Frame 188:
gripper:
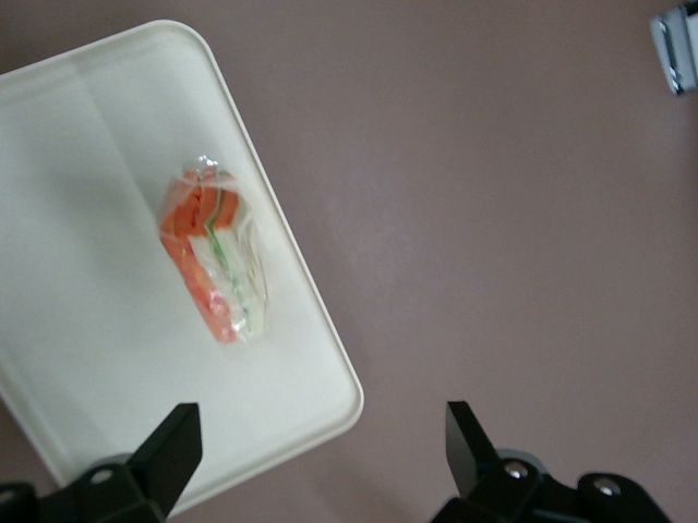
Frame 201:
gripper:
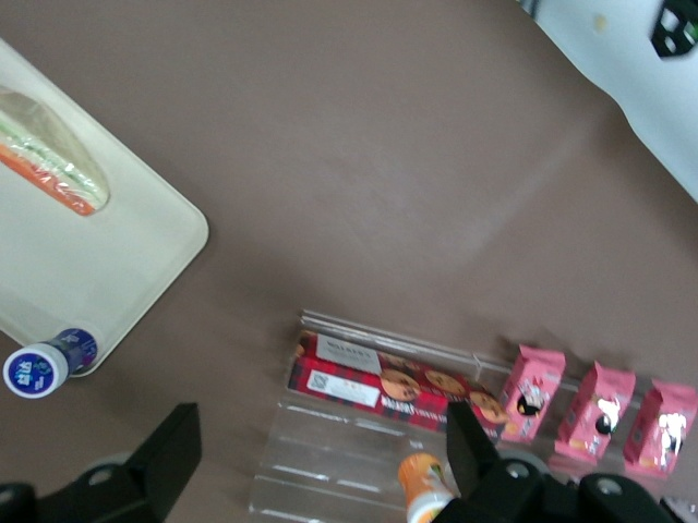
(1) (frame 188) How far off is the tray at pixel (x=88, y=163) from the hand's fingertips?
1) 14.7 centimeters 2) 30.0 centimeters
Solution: 2
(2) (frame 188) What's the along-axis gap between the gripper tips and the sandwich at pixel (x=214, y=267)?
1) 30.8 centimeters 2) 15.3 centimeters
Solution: 2
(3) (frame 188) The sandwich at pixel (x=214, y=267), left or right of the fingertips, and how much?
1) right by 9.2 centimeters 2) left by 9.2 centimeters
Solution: 2
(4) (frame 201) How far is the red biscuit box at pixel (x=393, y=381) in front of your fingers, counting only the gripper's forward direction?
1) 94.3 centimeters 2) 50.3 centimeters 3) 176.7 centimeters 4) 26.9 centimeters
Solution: 4
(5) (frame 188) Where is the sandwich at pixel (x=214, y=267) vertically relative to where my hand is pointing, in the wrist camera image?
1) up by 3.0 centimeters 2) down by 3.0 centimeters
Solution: 1
